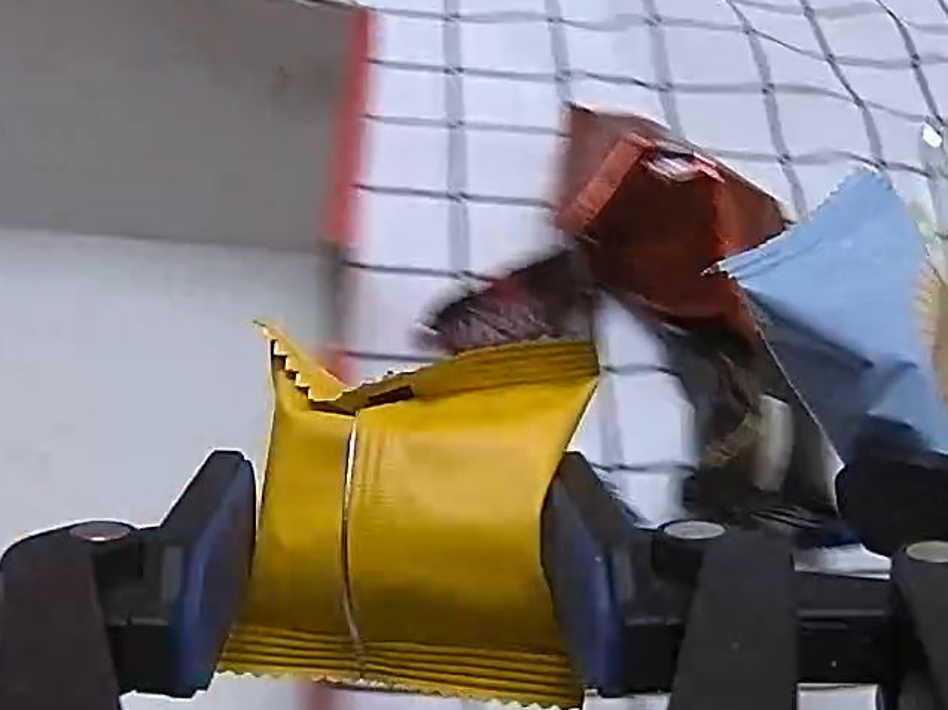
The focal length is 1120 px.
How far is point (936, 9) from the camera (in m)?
0.557
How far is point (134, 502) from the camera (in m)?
0.321
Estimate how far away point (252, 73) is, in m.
0.338
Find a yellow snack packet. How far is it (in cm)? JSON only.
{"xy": [395, 567], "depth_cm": 14.0}
